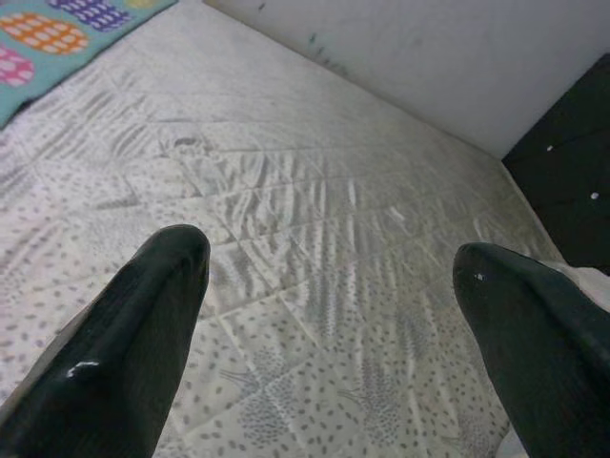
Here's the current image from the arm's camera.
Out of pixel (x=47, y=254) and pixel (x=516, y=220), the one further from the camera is pixel (x=516, y=220).
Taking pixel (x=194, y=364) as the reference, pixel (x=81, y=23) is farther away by 32.8 cm.
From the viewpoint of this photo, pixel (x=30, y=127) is 51.1 cm away.
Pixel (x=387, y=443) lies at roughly 44.1 cm from the camera.
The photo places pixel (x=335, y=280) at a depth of 58.3 cm.
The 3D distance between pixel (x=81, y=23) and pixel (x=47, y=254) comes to 55.0 cm.
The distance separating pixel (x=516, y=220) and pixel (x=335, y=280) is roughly 76.7 cm.
